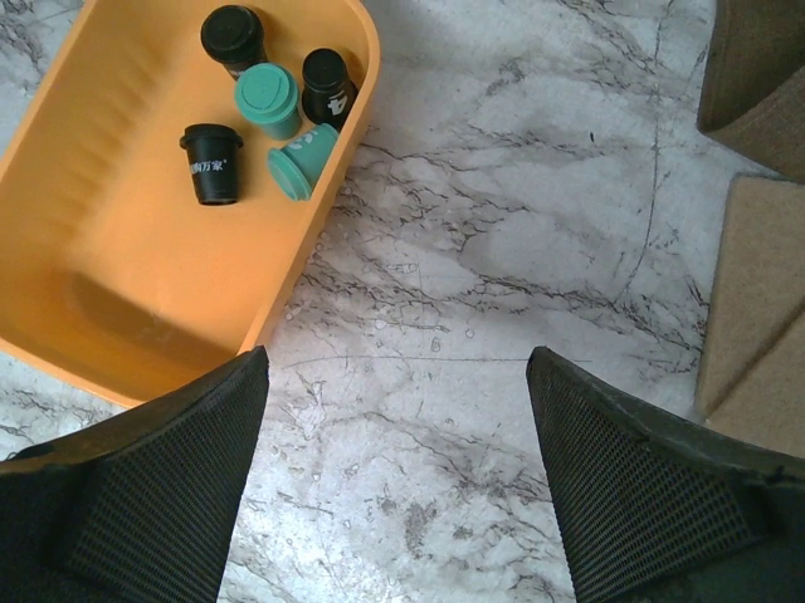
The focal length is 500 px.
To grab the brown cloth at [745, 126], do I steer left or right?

I'm going with right.

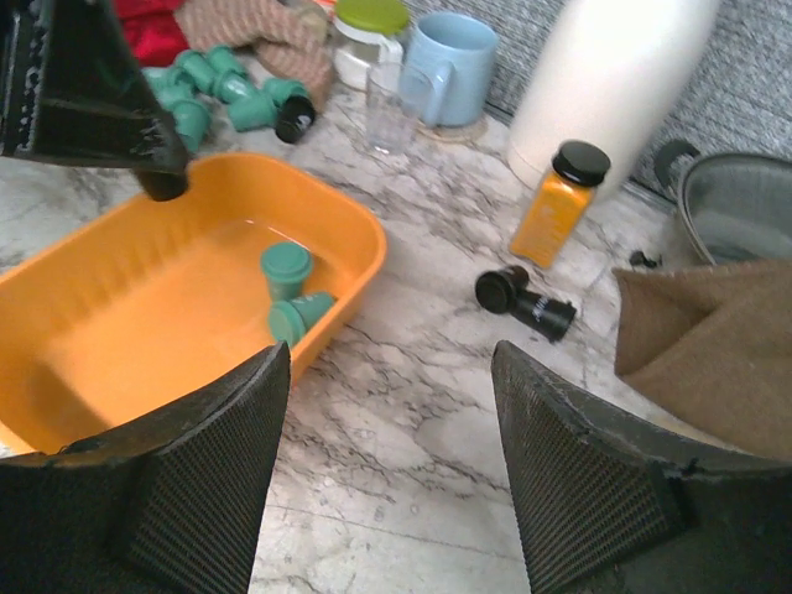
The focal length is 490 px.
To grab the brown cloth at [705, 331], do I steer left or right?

I'm going with right.

